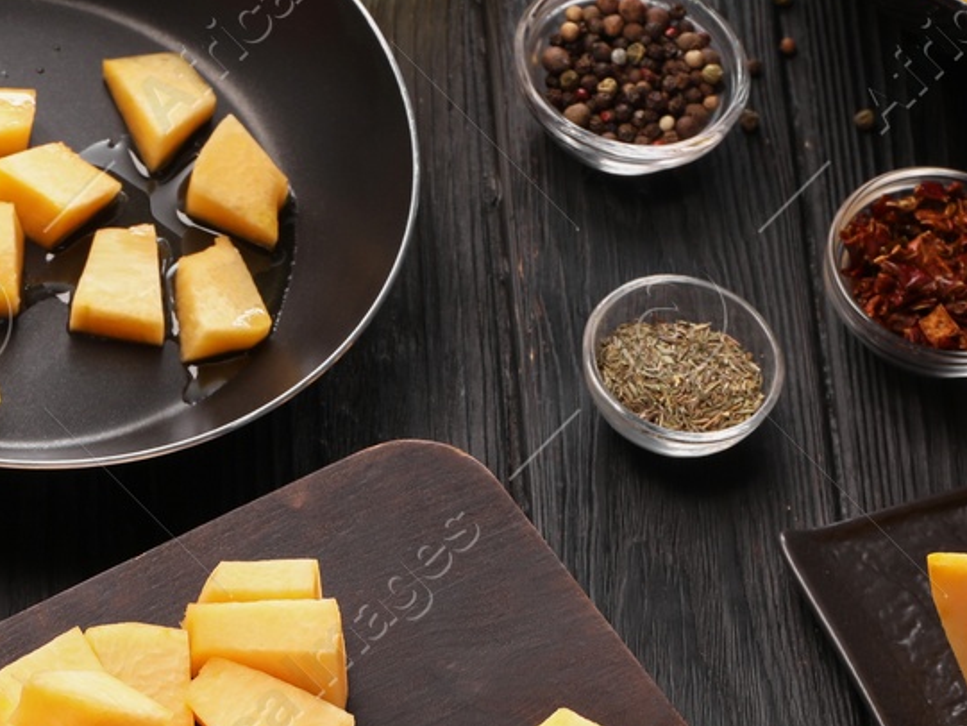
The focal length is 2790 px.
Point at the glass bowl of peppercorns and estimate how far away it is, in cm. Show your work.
Pixel: (631, 70)
Edges: (519, 24), (742, 113)
Span in the image = √((742 - 519)² + (113 - 24)²) = 240 px
Physical span ≈ 7.3 cm
Depth = focal length × physical span / span in the image = 2790 × 7.3 / 240 = 84.9 cm
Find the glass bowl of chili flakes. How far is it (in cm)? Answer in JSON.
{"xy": [942, 272], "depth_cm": 82.7}
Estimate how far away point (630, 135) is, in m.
0.844
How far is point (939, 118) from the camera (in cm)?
87.1
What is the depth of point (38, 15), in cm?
85.1
